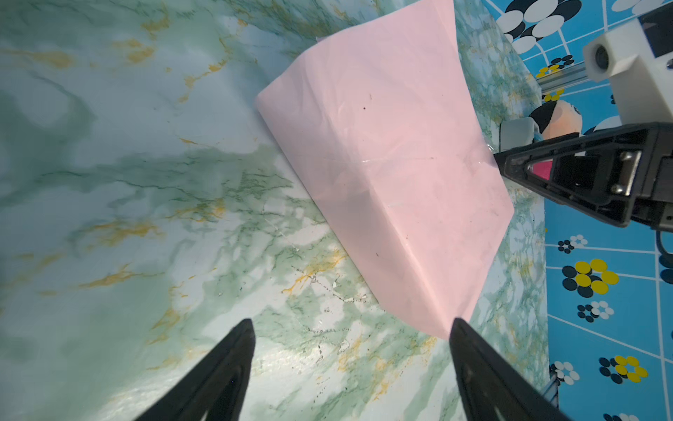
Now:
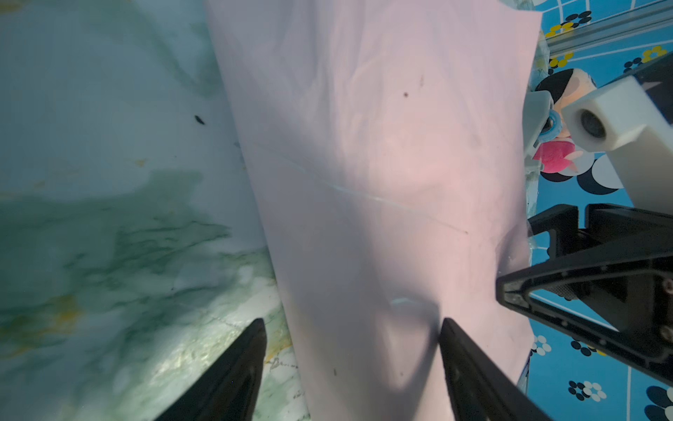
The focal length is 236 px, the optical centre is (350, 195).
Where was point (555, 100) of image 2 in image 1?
[542, 126]
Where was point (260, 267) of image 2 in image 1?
[307, 211]
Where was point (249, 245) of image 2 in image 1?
[302, 195]
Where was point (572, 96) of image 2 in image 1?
[558, 122]
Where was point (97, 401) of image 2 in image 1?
[226, 260]
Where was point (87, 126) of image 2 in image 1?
[236, 118]
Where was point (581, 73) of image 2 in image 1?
[564, 103]
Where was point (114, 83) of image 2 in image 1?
[248, 100]
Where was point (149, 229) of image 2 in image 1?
[255, 174]
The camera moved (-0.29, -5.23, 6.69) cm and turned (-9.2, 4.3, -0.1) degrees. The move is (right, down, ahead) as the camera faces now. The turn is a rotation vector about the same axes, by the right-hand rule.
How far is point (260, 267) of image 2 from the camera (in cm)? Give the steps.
Same point in image 1: (307, 211)
Lens distortion: small
Corrected for the turn = (307, 211) rotated by (9.2, -4.3, 0.1) degrees = (288, 173)
Disparity in y = 173 - 267 = -94 px
Pixels from centre = 173 - 195 = -22 px
Depth = (focal length · move down - pixels from centre · move ahead) / disparity = (236 · (-5.23) - (-22) · 6.69) / (-94) = (-1234.28 - (-147.18)) / (-94) = -1087.1 / (-94) = 11.6 cm
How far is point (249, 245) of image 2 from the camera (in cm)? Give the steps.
Same point in image 1: (302, 195)
Lens distortion: small
Corrected for the turn = (302, 195) rotated by (9.2, -4.3, 0.1) degrees = (282, 156)
Disparity in y = 156 - 245 = -89 px
Pixels from centre = 156 - 195 = -39 px
Depth = (focal length · move down - pixels from centre · move ahead) / disparity = (236 · (-5.23) - (-39) · 6.69) / (-89) = (-1234.28 - (-260.91)) / (-89) = -973.37 / (-89) = 10.9 cm
